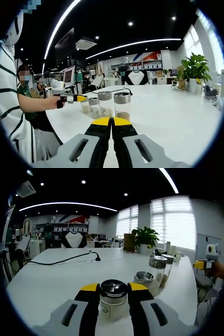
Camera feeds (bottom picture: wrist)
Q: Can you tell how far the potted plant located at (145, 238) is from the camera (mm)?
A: 852 millimeters
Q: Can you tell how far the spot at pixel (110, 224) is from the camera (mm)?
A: 4902 millimeters
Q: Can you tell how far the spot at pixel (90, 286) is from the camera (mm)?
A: 92 millimeters
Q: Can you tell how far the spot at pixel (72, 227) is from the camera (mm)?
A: 4023 millimeters
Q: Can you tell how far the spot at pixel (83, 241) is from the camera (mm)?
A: 1174 millimeters
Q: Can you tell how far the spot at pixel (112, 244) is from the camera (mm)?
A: 2685 millimeters
